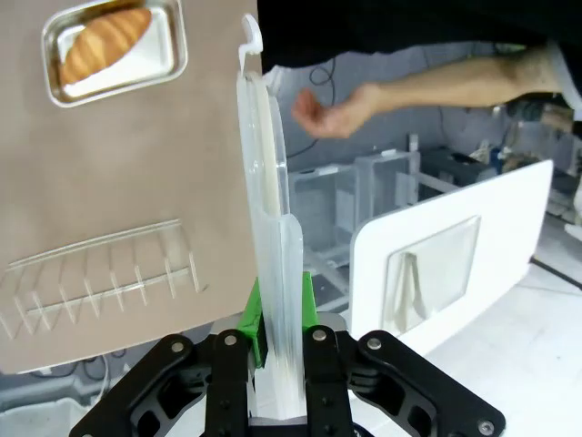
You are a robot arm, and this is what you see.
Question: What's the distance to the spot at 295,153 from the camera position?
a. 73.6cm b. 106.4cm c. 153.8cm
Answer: c

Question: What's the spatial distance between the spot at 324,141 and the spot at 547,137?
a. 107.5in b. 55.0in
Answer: a

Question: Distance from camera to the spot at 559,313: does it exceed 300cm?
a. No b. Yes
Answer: a

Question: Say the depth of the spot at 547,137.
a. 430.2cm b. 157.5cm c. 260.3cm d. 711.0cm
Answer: c

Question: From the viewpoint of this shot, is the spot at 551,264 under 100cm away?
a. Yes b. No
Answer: b

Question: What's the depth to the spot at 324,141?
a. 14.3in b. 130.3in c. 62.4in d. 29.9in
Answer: c

